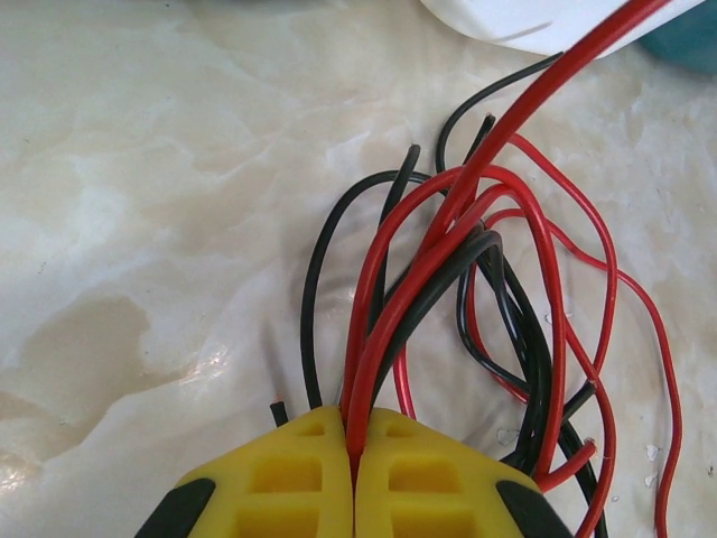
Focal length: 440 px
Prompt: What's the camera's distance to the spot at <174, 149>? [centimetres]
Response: Somewhere near 12 centimeters.

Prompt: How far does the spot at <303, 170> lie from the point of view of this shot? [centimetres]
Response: About 13 centimeters from the camera.

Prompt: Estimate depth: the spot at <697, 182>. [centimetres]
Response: The spot at <697, 182> sits about 26 centimeters away.

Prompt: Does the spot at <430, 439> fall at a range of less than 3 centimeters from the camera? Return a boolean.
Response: false

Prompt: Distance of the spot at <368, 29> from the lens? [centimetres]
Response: 16 centimeters.

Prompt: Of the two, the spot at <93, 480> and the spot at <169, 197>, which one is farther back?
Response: That's the spot at <169, 197>.

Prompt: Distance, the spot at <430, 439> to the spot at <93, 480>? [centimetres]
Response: 7 centimeters or so.

